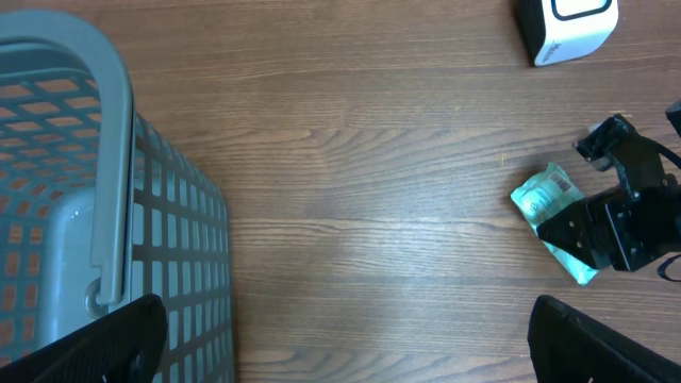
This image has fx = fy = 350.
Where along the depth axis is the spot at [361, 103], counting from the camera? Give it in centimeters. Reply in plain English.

Relative to the camera, the spot at [361, 103] sits at a depth of 47.7 cm.

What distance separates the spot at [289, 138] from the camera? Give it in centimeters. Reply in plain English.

Measured from the camera, the spot at [289, 138] is 47.4 cm away.

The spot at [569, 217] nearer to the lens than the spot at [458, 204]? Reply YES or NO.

YES

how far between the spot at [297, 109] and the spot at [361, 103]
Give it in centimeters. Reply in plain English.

The spot at [297, 109] and the spot at [361, 103] are 8.9 cm apart.

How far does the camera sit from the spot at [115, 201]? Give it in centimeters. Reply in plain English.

The range from the camera to the spot at [115, 201] is 17.2 cm.

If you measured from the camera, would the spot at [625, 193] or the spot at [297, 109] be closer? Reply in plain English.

Of the spot at [625, 193] and the spot at [297, 109], nearest the camera position is the spot at [625, 193].

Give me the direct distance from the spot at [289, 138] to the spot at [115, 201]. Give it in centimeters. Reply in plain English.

Going straight from the spot at [289, 138] to the spot at [115, 201] covers 31.5 cm.

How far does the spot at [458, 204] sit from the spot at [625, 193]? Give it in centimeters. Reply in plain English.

The spot at [458, 204] lies at a distance from the spot at [625, 193] of about 17.3 cm.

